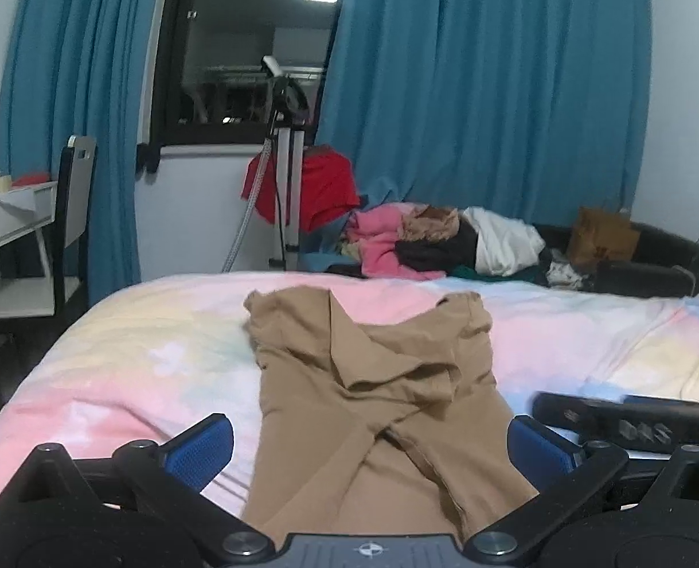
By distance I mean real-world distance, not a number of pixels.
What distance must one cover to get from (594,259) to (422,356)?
1528 millimetres

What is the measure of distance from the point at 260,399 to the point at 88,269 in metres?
1.600

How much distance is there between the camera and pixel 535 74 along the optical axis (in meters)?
1.607

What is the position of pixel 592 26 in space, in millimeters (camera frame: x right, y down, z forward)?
(1124, -1270, 1519)

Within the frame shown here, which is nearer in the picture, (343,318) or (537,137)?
(343,318)

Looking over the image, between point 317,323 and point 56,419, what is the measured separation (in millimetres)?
293

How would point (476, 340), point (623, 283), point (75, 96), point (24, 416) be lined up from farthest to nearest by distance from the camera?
1. point (75, 96)
2. point (623, 283)
3. point (476, 340)
4. point (24, 416)

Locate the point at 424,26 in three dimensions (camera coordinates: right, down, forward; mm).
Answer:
(286, -1063, 1504)

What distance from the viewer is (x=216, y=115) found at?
1.761 m

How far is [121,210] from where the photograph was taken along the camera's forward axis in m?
1.582

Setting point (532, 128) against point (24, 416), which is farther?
point (532, 128)

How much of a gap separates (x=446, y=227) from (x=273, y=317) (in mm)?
990

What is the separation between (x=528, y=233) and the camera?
4.253 ft

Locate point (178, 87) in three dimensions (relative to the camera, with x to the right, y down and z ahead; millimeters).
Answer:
(-784, -903, 1687)

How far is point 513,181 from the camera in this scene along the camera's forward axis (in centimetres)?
175.9

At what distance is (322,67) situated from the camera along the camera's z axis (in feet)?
5.379

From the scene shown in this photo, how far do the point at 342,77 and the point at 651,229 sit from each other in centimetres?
146.4

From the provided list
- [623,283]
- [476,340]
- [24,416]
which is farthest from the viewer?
[623,283]

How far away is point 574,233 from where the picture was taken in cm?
174.4

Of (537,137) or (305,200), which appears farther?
(537,137)

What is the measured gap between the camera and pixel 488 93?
1639 millimetres

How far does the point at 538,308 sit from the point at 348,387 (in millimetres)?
400

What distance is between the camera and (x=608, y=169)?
176.2cm
